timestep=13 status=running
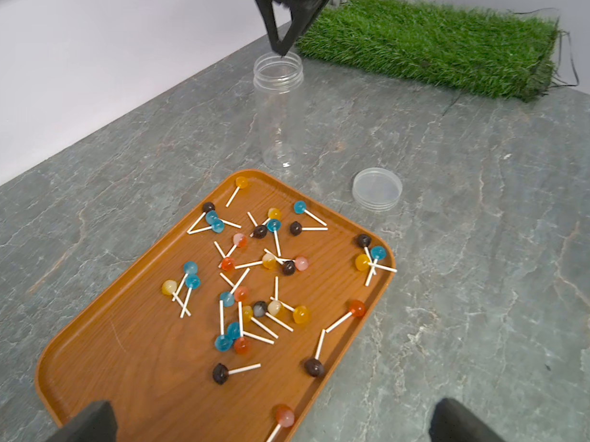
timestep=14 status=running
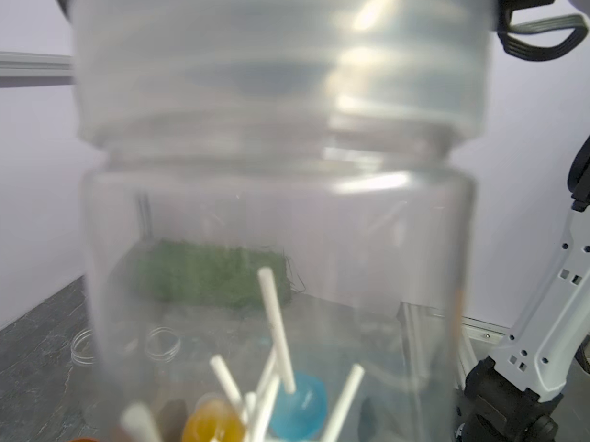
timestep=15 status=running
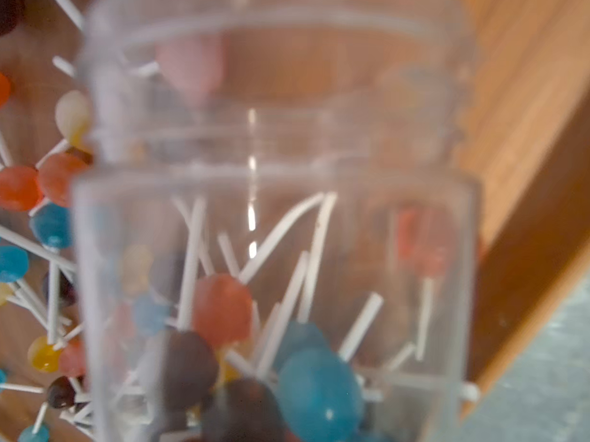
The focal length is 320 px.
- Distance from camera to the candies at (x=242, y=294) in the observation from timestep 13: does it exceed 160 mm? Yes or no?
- Yes.
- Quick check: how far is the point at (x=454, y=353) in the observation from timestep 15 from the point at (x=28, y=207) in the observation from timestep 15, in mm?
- 143 mm.
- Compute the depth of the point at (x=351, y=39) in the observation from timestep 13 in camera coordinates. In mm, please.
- 527 mm.
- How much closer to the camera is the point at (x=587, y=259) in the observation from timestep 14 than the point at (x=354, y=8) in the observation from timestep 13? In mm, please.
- 275 mm.
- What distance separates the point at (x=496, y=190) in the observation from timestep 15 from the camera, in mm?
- 75 mm.
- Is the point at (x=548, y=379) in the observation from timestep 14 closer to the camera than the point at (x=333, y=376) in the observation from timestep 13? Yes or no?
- No.
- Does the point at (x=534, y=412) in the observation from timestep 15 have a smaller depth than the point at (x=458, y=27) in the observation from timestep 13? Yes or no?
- Yes.
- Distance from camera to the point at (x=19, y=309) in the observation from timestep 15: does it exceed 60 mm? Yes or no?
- Yes.
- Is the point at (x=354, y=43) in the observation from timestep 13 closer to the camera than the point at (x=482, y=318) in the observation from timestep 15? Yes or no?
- No.
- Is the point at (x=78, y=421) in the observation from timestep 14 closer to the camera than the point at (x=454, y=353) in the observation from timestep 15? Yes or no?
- No.
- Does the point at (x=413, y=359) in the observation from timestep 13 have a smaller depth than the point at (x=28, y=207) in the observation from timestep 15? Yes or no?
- No.
